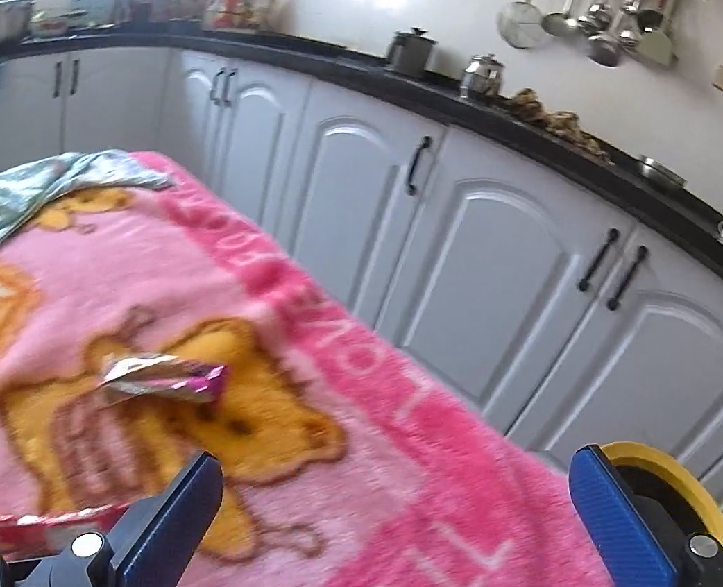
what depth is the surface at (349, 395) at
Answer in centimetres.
The z-distance from the camera to the surface at (349, 395) is 30.0 centimetres.
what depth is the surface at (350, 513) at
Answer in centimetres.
The z-distance from the camera to the surface at (350, 513) is 21.9 centimetres.
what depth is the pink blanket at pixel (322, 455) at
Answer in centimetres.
The z-distance from the camera to the pink blanket at pixel (322, 455) is 25.0 centimetres.
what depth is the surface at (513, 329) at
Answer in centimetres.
The z-distance from the camera to the surface at (513, 329) is 80.1 centimetres.
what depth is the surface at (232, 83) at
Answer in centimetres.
The z-distance from the camera to the surface at (232, 83) is 117.4 centimetres.
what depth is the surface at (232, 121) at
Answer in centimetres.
The z-distance from the camera to the surface at (232, 121) is 121.3 centimetres.
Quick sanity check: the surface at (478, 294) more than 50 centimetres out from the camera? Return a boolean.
true
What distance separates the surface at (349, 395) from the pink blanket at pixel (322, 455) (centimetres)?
Going straight from the surface at (349, 395) to the pink blanket at pixel (322, 455) covers 5.9 centimetres.
